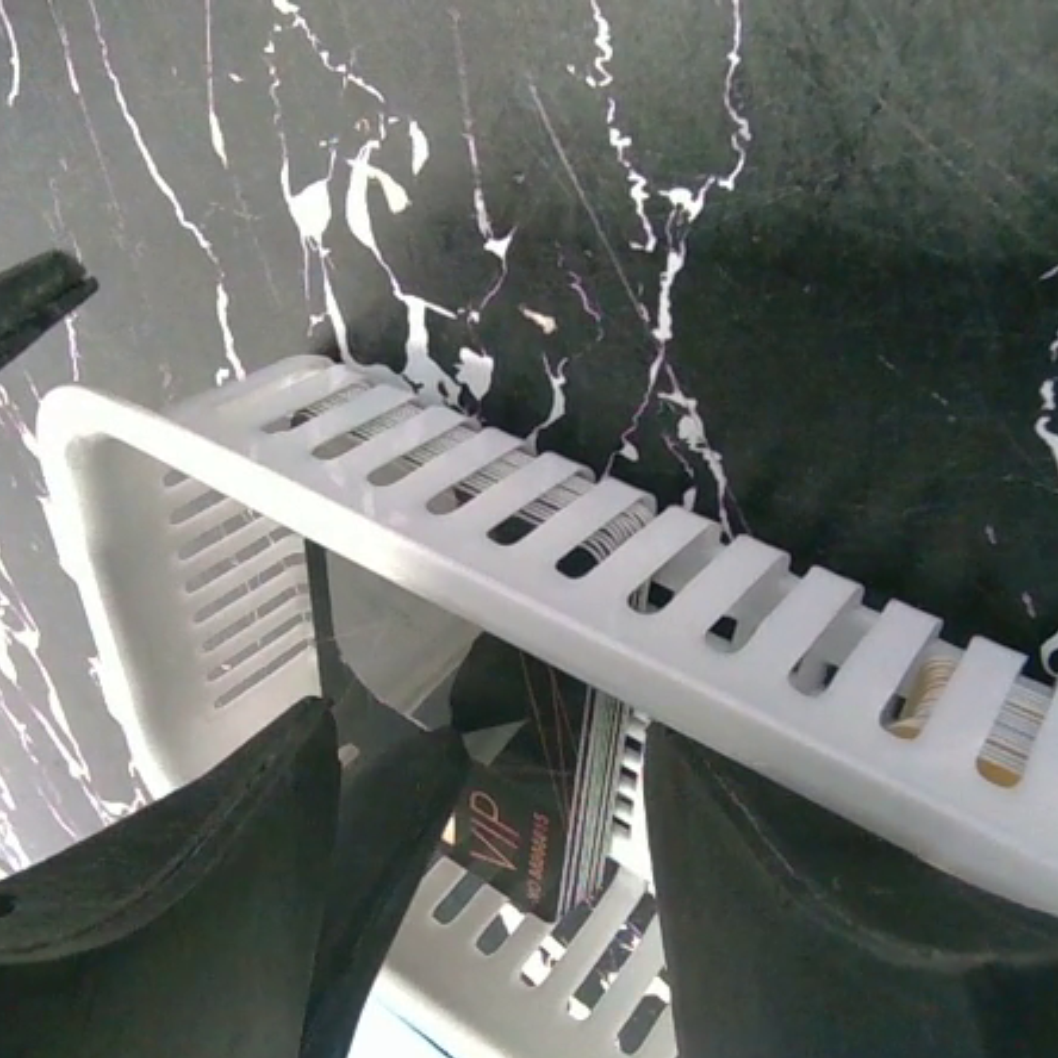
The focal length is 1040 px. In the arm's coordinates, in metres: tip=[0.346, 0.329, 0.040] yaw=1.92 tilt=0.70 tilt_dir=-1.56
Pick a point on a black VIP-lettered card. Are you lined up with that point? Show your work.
Black VIP-lettered card: at (520, 839)
Spot straight below the gripper: (507, 698)
Gap right in the image: about 0.004 m
Gap up in the image: about -0.026 m
Image right, in the arm's axes = (cos(yaw), sin(yaw)) = (cos(1.92), sin(1.92)) = (-0.342, 0.940)
Image up, in the arm's axes = (-sin(yaw), cos(yaw)) = (-0.940, -0.342)
Move = gap right * image right + gap up * image up = 0.004 * (-0.342, 0.940) + (-0.026) * (-0.940, -0.342) = (0.023, 0.013) m
New position = tip + move = (0.346, 0.329) + (0.023, 0.013) = (0.369, 0.342) m
Distance to move = sqrt(0.023^2 + 0.013^2) = 0.026 m
Lined up (within 0.02 m)? 0.026 >= 0.02, so no
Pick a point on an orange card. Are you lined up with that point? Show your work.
Orange card: at (1006, 768)
Spot straight below the gripper: (507, 698)
Gap right in the image: about 0.063 m
Gap up in the image: about 0.031 m (measured parallel to the ground, though from here the point appears below the landing spot)
Image right, in the arm's axes = (cos(yaw), sin(yaw)) = (cos(1.92), sin(1.92)) = (-0.342, 0.940)
Image up, in the arm's axes = (-sin(yaw), cos(yaw)) = (-0.940, -0.342)
Move = gap right * image right + gap up * image up = 0.063 * (-0.342, 0.940) + 0.031 * (-0.940, -0.342) = (-0.051, 0.049) m
New position = tip + move = (0.346, 0.329) + (-0.051, 0.049) = (0.295, 0.378) m
Distance to move = sqrt((-0.051)^2 + 0.049^2) = 0.071 m
Lined up (within 0.02 m)? 0.071 >= 0.02, so no
